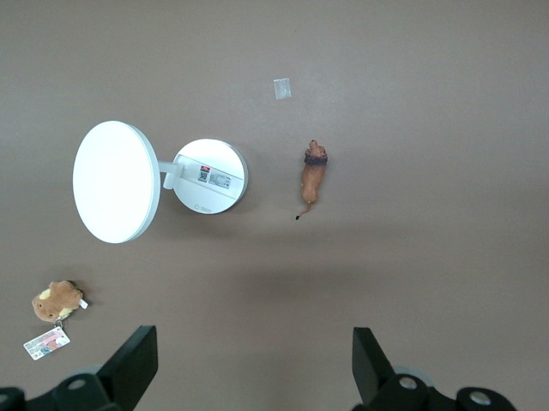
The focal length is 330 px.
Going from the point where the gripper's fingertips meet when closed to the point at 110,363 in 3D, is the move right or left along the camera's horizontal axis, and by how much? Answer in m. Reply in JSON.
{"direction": "left", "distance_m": 0.049}

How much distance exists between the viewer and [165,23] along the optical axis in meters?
0.51

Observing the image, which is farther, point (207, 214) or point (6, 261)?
point (6, 261)

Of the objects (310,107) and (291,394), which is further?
(291,394)

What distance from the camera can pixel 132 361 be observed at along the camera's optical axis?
0.408 ft

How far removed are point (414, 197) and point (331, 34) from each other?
28.2cm

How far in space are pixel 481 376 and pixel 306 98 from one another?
0.55 metres

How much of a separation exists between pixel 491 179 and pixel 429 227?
0.391 ft

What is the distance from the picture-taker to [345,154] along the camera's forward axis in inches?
20.69

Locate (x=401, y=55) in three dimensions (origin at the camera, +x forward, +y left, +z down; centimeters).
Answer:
(49.6, -18.7, -23.2)

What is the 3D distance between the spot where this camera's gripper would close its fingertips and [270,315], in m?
0.43

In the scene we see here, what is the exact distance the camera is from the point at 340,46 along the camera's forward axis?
0.50 meters

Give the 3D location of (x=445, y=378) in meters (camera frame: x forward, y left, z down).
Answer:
(0.571, -0.292, 0.295)

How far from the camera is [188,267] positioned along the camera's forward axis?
57.6 centimetres

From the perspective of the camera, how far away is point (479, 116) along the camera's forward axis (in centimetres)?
50.1

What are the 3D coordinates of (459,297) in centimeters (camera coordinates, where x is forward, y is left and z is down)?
(54.7, -30.2, 14.7)

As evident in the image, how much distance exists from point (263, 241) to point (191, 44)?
335mm

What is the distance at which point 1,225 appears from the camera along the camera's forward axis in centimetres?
59.0

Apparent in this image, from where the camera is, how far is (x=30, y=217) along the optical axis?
583 millimetres

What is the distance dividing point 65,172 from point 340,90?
1.568 ft

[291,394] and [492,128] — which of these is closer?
[492,128]

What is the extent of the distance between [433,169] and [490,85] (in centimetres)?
14.7

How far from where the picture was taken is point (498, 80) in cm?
49.1

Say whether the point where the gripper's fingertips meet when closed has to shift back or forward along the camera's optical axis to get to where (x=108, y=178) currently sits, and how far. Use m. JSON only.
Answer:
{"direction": "forward", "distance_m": 0.151}

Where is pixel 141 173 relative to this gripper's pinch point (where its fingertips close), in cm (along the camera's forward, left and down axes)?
(13.5, 11.2, -9.5)
